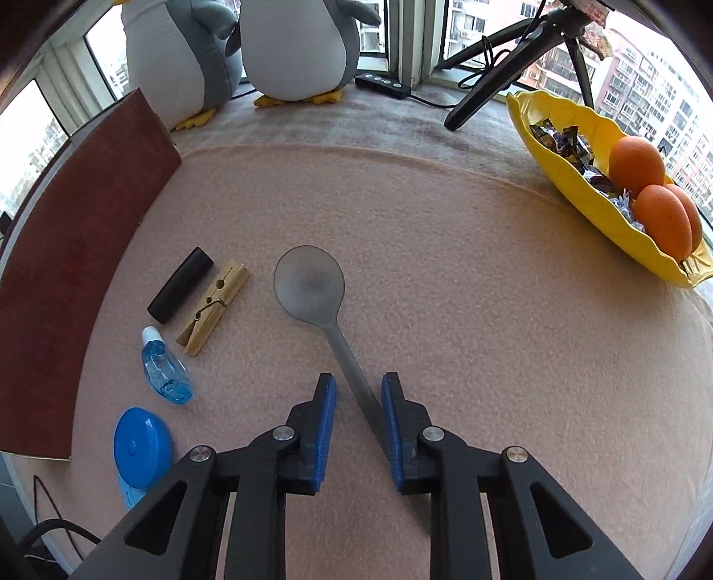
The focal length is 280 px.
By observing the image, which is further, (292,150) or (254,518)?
(292,150)

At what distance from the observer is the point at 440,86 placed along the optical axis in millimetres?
239

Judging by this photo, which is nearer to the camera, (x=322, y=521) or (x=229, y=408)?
(x=322, y=521)

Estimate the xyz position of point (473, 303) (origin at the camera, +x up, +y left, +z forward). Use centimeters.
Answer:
(0.4, -6.3, 14.1)

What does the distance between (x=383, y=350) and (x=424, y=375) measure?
2.4cm

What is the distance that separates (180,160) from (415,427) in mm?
302

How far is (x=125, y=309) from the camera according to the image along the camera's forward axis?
0.499 feet

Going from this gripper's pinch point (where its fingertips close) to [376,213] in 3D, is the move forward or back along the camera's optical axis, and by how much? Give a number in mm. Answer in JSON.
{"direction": "forward", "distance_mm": 36}

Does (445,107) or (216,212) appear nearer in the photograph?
(216,212)

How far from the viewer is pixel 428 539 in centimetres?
9.7

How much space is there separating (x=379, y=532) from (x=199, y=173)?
295mm

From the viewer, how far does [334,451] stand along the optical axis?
11.8cm

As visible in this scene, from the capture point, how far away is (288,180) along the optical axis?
0.182m

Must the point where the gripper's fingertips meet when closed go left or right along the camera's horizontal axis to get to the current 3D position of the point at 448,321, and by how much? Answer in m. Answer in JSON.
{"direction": "right", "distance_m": 0.046}

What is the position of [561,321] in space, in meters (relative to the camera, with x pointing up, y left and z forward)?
(-0.007, -0.123, 0.133)

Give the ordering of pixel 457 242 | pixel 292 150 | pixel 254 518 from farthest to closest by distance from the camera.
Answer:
1. pixel 292 150
2. pixel 457 242
3. pixel 254 518

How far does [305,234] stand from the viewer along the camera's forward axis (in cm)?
16.3

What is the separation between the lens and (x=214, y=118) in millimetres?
247

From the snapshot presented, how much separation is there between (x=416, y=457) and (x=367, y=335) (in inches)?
2.92

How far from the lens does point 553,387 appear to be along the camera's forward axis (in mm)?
120

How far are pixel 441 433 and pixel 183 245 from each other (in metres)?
0.198

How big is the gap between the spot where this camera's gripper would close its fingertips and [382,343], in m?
0.024

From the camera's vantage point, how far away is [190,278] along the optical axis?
14.4cm

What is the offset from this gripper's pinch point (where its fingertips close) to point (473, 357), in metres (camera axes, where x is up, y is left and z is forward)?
(0.012, -0.058, 0.001)

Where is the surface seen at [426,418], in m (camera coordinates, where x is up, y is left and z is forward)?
(-0.037, -0.024, 0.087)

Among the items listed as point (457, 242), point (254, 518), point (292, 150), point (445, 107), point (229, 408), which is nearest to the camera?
point (254, 518)

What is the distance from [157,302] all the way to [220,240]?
6.0 cm
